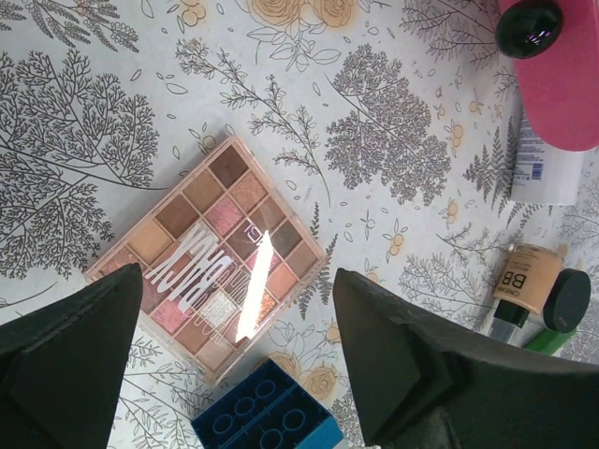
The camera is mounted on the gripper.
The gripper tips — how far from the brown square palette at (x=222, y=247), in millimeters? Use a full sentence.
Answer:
The straight-line distance between the gripper tips and the brown square palette at (x=222, y=247) is 78 millimeters.
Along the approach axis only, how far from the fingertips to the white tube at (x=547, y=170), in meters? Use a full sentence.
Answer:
Only counting the approach direction, the white tube at (x=547, y=170) is forward of the fingertip plane by 0.153 meters.
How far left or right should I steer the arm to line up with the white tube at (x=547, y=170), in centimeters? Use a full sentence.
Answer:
Seen from the wrist camera, the white tube at (x=547, y=170) is offset from the fingertips by 24.0 centimeters right.
